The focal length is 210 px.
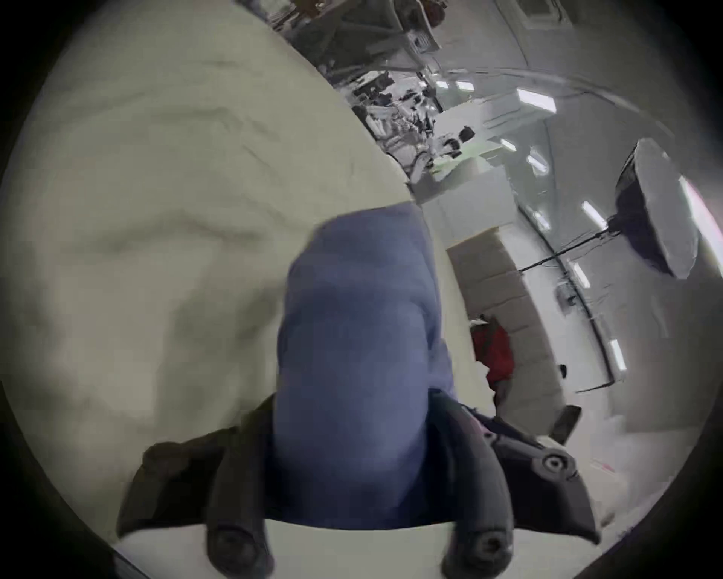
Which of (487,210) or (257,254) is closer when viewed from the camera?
(257,254)

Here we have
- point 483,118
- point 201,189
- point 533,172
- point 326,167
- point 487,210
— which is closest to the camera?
point 201,189

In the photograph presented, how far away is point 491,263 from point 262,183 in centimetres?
119.9

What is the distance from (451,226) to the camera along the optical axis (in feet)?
10.631

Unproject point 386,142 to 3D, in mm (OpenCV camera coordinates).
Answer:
(467, -2755, 3387)

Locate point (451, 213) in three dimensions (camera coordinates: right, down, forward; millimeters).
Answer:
(1414, -1211, 3072)

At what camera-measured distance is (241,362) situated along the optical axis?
0.081 m

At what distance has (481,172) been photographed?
8.535 ft

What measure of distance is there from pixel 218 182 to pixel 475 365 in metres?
0.837

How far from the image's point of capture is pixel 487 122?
12.650 feet

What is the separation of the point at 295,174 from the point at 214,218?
10.7 centimetres

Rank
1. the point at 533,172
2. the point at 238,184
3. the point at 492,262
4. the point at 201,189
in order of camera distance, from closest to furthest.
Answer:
the point at 201,189 < the point at 238,184 < the point at 492,262 < the point at 533,172

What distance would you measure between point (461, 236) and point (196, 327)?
3829 millimetres

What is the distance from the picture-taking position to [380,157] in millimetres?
675

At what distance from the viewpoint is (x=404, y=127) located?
9.586ft

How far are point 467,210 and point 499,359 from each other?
295.6 cm

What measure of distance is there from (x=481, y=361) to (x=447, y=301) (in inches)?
14.56

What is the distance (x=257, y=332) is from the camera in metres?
0.094

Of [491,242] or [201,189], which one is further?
[491,242]

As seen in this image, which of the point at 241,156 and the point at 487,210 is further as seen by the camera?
the point at 487,210

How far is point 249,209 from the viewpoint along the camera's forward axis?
0.113m

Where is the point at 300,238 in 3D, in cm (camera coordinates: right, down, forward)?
(-4.4, -3.7, 14.7)

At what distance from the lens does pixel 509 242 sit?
20.646 ft
